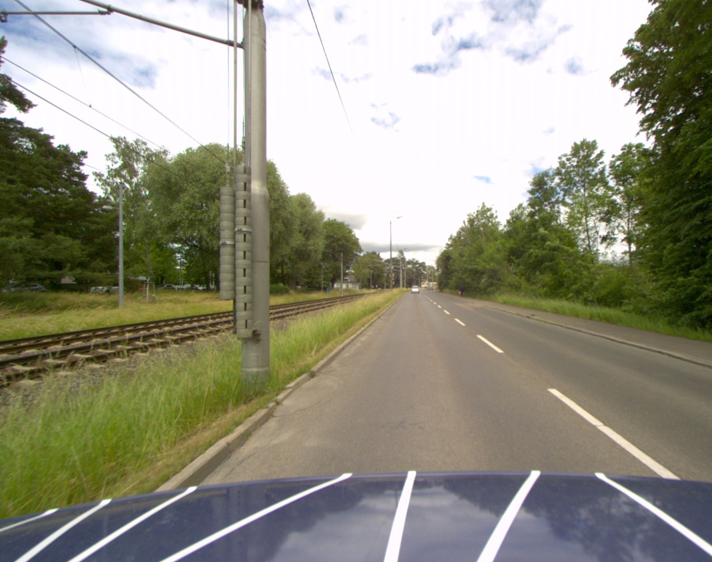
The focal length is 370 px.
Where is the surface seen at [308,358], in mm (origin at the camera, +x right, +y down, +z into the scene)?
(-1024, 1830, 8794)

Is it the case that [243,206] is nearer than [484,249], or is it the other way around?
[243,206]

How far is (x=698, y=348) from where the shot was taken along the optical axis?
25.5 feet

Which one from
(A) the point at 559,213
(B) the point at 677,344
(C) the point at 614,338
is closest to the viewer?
(B) the point at 677,344

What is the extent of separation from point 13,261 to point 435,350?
23016 millimetres

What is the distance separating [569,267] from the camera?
68.7 feet

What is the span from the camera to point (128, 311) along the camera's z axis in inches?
896

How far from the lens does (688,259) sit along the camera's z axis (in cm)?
1015

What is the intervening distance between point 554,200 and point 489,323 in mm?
15431

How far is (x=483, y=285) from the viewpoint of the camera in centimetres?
3832

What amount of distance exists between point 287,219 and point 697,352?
143ft

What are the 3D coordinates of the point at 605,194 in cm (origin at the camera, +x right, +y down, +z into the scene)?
(1661, -574, 2204)

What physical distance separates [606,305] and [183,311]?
25144 mm

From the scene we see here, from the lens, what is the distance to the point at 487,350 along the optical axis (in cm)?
865

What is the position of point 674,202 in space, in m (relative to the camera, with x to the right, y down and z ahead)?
(11.00, -2.73, 11.07)

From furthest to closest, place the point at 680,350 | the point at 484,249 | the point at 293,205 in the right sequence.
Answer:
the point at 293,205 > the point at 484,249 > the point at 680,350

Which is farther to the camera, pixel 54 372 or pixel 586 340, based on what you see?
pixel 586 340

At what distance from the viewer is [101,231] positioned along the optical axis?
119ft

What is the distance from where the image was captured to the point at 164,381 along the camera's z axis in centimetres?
658

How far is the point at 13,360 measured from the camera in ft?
35.0

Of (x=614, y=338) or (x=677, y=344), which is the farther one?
(x=614, y=338)

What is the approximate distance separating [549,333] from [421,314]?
9251 millimetres

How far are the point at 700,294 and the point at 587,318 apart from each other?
5.33 meters
